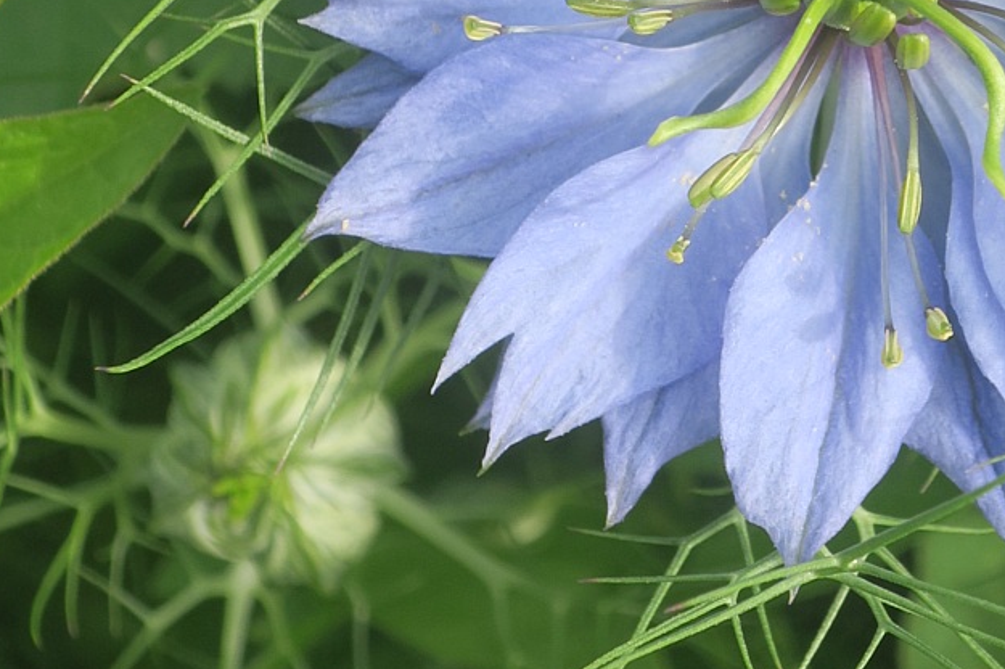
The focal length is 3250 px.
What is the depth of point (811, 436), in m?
0.119
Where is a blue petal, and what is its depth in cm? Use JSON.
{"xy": [822, 343], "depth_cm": 12.0}
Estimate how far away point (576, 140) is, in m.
0.122
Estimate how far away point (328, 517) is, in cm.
15.3
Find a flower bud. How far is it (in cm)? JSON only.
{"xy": [272, 460], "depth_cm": 15.1}
